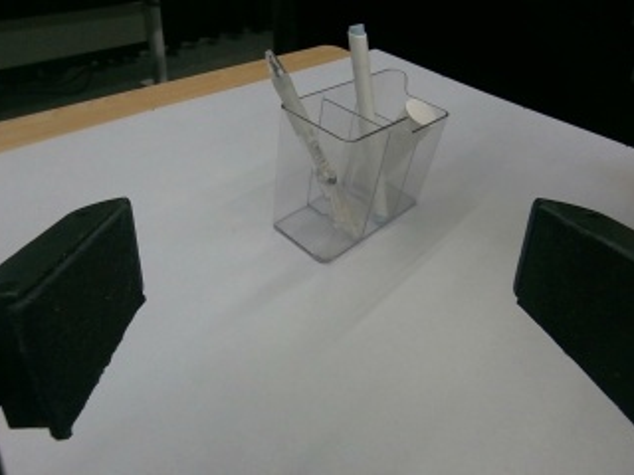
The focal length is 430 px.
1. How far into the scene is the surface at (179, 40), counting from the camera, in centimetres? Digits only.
236.2
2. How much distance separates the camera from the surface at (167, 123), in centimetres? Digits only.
44.6
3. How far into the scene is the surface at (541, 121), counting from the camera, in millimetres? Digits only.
565
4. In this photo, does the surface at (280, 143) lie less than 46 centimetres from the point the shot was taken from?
yep
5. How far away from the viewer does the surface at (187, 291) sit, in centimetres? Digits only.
28.2
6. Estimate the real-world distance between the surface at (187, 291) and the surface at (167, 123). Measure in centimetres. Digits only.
23.8
